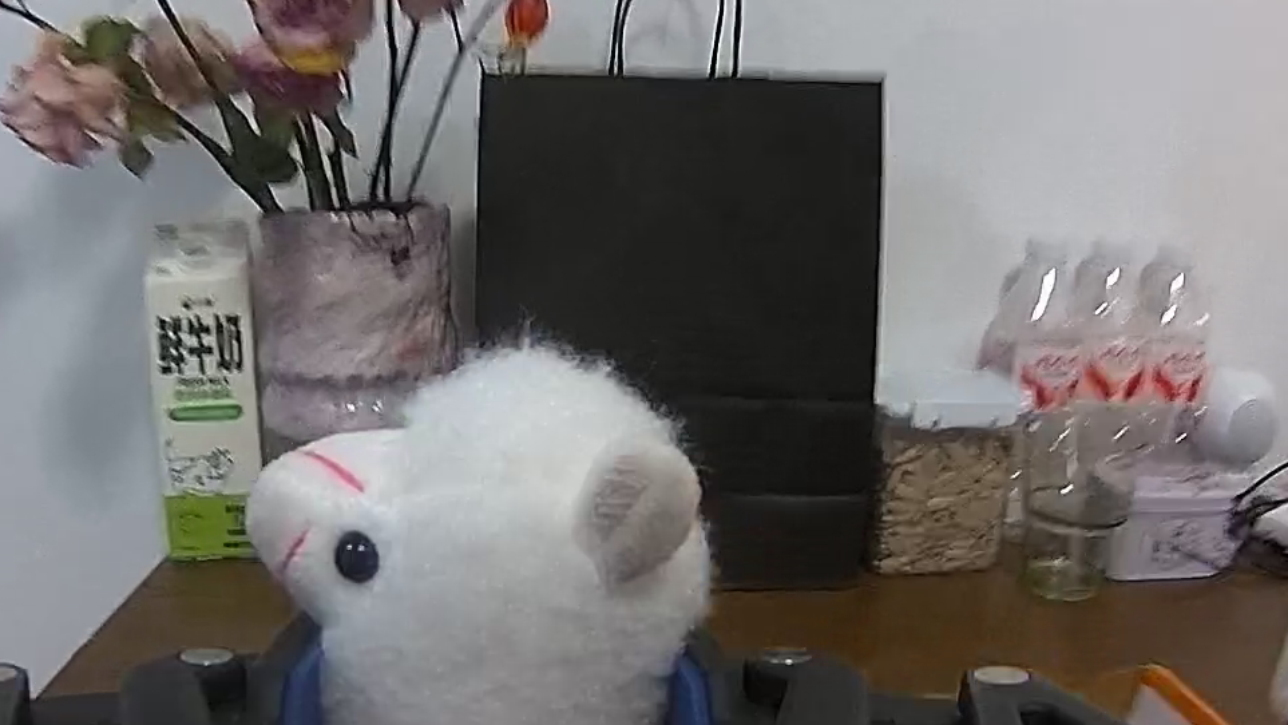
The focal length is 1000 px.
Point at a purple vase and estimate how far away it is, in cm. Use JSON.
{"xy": [355, 324], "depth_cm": 61.2}
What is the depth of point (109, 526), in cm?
79.6
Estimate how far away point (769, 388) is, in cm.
60.7
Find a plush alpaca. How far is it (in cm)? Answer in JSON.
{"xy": [495, 566], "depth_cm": 11.4}
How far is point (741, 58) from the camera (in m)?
0.675
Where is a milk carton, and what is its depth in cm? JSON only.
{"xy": [198, 264], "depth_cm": 64.9}
